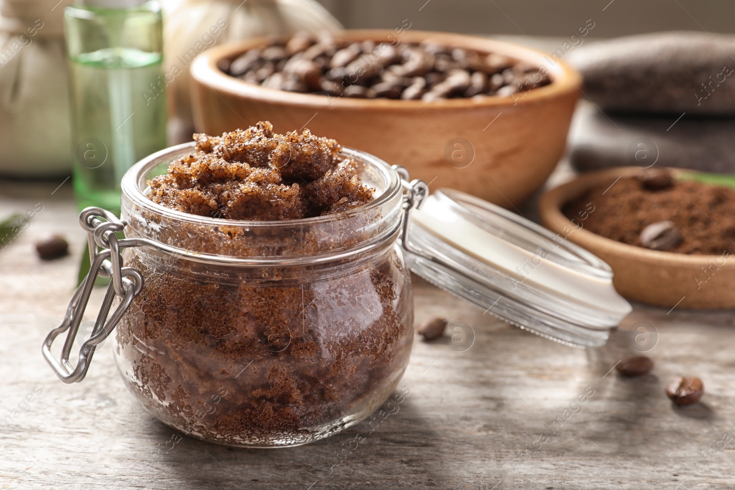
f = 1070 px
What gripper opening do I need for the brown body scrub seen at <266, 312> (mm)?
Around 87 mm
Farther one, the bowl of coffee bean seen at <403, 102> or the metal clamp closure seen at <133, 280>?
The bowl of coffee bean
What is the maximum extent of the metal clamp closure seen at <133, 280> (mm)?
Around 113 mm
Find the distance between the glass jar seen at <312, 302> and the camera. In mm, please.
Around 288 mm
